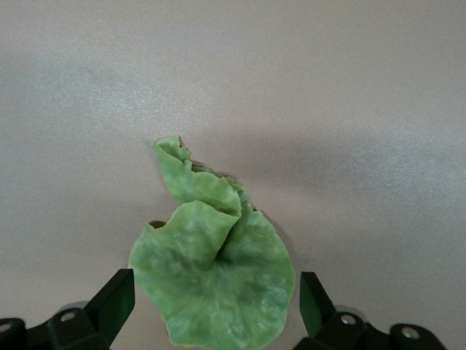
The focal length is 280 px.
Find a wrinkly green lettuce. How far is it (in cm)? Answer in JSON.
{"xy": [214, 269], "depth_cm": 18.7}
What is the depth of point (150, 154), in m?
0.182
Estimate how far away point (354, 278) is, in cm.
19.2
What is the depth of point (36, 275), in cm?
19.7
